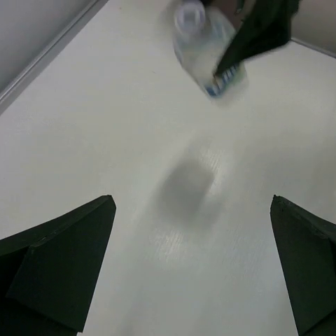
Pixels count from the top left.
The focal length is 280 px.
[request] Is the held bottle seen at 206,52 less than 10 centimetres from where the fingers end?
[reply] Nope.
